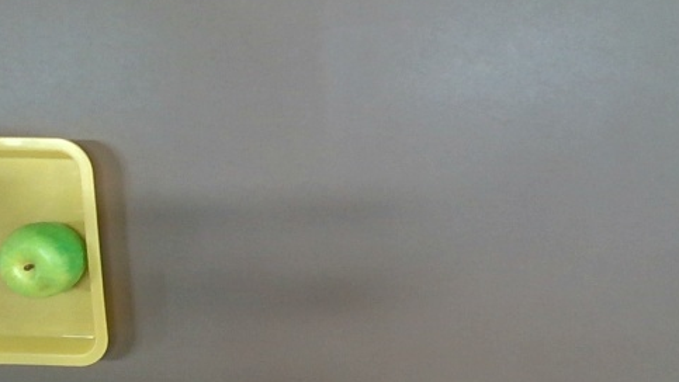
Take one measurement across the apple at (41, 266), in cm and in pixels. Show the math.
Actual size ≈ 8.0 cm
Endpoints: (41, 222), (41, 297)
Apparent size = 297 − 222 = 75 px
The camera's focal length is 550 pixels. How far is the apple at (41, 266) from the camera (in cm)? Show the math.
Distance from the camera = focal length × actual size ÷ apparent size = 550 × 8.0 ÷ 75 = 58.7 cm
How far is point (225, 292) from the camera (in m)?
0.640
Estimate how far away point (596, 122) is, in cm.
58.5
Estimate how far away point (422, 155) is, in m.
0.599
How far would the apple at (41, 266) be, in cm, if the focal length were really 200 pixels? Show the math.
Distance from the camera = focal length × actual size ÷ apparent size = 200 × 8.0 ÷ 75 = 21.3 cm
